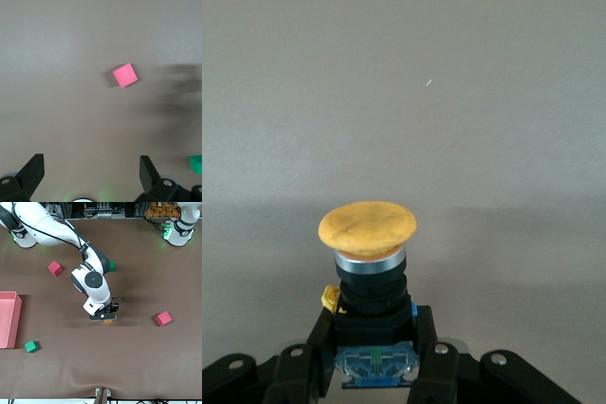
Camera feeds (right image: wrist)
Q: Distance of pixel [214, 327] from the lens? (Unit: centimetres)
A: 25.8 centimetres
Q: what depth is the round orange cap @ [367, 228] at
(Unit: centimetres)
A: 12.2 centimetres
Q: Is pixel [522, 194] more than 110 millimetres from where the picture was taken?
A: yes
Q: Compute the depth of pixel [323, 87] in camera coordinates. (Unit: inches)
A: 9.2 inches
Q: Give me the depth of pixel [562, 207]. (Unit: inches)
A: 8.7 inches
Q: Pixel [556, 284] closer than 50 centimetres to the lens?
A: yes
